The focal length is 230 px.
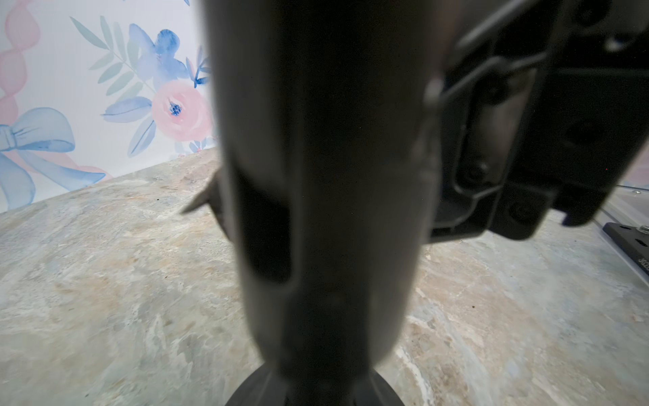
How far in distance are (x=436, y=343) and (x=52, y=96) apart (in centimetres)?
57.8

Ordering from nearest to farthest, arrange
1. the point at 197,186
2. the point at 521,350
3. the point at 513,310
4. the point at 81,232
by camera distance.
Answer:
the point at 521,350
the point at 513,310
the point at 81,232
the point at 197,186

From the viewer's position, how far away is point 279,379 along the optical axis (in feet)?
0.224

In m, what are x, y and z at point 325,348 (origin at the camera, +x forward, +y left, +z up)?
(0.063, -0.002, -0.037)

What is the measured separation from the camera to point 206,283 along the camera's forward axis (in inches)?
8.29

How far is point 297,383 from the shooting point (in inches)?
2.51

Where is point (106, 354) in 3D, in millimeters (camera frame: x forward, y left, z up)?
(156, 148, -95)

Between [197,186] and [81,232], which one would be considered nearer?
[81,232]

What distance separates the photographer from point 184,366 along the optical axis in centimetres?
15.1

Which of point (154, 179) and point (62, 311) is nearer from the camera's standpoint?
point (62, 311)

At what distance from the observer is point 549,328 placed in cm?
18.4

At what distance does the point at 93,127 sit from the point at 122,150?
5.3 centimetres

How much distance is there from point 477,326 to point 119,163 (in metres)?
0.594

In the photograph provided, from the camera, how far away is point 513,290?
0.216m

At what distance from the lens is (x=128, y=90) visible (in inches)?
16.77

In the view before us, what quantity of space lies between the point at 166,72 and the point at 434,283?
60.6 cm

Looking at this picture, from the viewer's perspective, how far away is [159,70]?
46.6 centimetres
